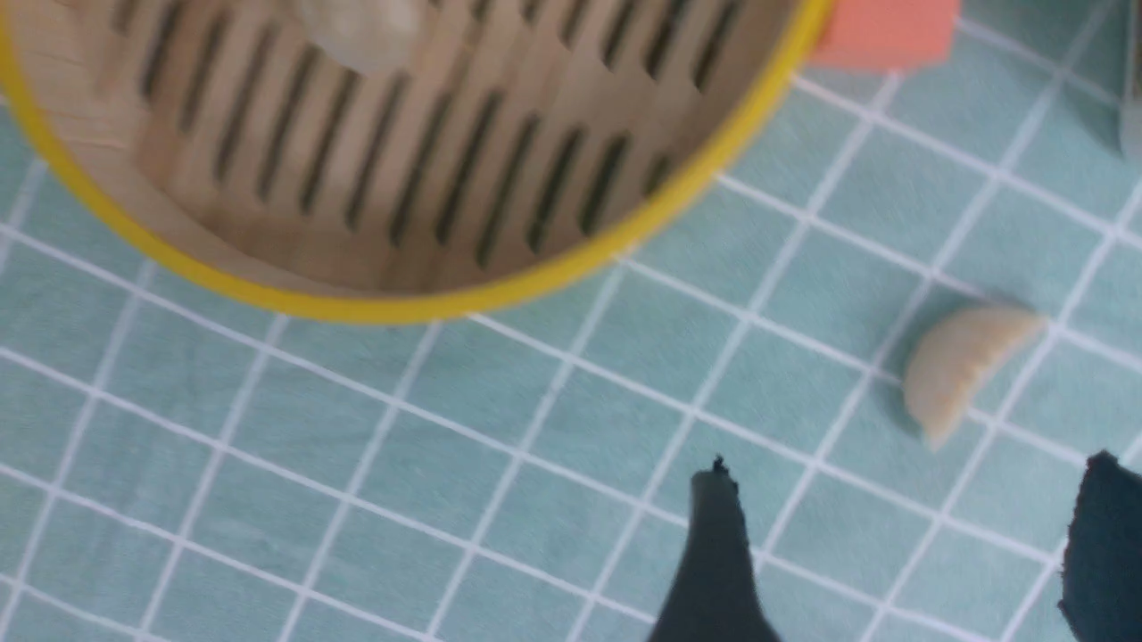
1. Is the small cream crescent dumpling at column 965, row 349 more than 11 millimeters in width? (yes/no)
yes
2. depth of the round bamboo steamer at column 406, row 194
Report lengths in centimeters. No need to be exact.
25 centimeters
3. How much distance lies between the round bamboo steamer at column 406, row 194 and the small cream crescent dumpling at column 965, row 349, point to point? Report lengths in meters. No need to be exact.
0.19 meters
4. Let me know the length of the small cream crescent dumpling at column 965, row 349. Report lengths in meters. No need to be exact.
0.05 meters
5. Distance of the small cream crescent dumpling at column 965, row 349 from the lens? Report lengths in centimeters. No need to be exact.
27 centimeters
